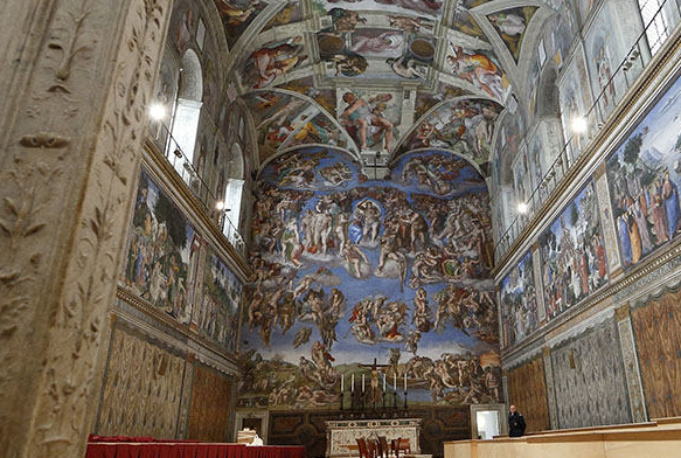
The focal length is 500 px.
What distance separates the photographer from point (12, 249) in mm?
1745

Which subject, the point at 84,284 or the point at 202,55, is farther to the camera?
the point at 202,55

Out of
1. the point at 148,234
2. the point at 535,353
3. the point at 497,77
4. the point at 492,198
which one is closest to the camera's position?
the point at 148,234

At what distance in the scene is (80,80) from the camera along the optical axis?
200 centimetres

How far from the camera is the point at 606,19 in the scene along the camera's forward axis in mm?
10107

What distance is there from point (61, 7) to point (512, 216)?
1738 centimetres

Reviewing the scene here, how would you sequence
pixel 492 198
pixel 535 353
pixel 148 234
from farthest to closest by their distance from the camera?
pixel 492 198 > pixel 535 353 > pixel 148 234

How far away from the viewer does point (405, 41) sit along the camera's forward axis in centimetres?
1780

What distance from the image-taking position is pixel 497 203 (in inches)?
772

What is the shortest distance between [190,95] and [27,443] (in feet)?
48.2

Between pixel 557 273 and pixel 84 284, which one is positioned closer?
pixel 84 284

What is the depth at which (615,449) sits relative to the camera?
13.7 ft

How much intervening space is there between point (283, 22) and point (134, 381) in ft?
38.4

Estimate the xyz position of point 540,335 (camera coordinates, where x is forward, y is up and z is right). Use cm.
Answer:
(1403, -317, 596)

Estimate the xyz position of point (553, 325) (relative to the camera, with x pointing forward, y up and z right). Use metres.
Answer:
(12.96, -2.65, 5.88)

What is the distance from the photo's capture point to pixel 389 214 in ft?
68.7

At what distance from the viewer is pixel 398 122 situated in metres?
20.7

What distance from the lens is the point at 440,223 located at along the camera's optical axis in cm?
2062

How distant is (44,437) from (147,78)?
145 centimetres

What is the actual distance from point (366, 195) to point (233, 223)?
5633 millimetres

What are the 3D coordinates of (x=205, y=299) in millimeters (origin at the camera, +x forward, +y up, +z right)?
(15449, -2084, -3791)

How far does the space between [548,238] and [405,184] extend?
8.90 metres

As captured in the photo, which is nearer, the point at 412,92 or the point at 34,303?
the point at 34,303
